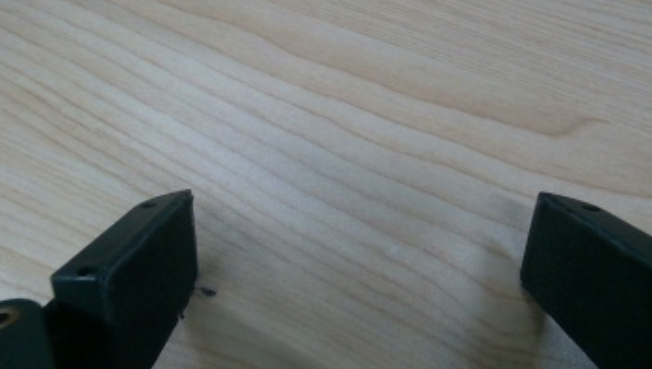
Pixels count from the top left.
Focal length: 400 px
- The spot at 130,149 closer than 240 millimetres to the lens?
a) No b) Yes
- b
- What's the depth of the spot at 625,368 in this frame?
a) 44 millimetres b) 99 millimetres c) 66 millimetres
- c
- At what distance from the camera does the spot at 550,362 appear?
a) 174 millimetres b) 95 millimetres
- b
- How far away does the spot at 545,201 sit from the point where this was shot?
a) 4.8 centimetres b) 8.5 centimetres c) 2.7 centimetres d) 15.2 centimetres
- b
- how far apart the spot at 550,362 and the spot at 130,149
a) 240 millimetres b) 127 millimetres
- b
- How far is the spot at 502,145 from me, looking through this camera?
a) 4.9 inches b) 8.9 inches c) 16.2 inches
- a
